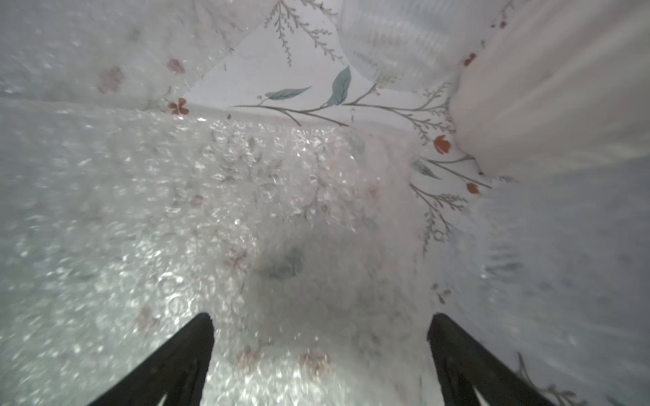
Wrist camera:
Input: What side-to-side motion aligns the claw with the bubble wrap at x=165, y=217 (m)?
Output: I'd say 0.091 m to the left.
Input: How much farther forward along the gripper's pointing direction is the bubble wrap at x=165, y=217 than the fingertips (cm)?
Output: About 4.9 cm.
